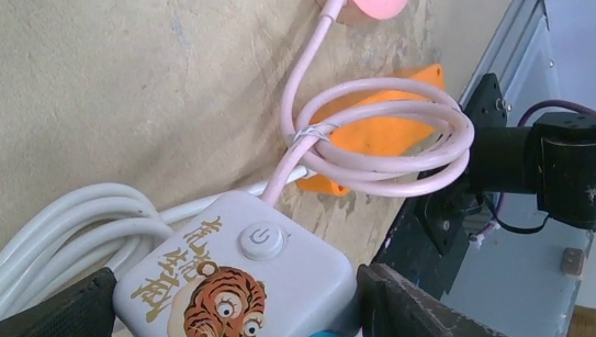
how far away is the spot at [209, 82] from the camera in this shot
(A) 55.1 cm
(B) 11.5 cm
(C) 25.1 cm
(C) 25.1 cm
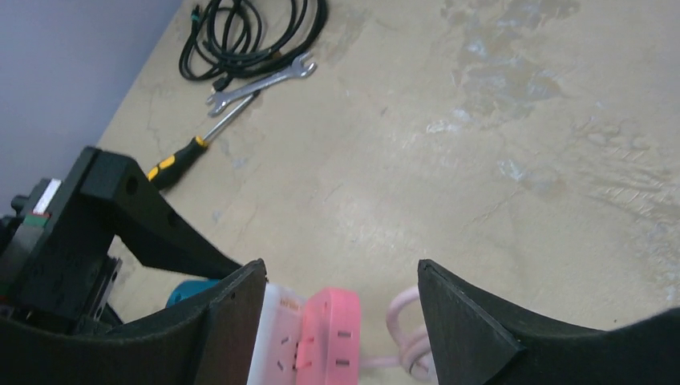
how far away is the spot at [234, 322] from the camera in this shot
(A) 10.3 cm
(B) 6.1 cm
(A) 10.3 cm
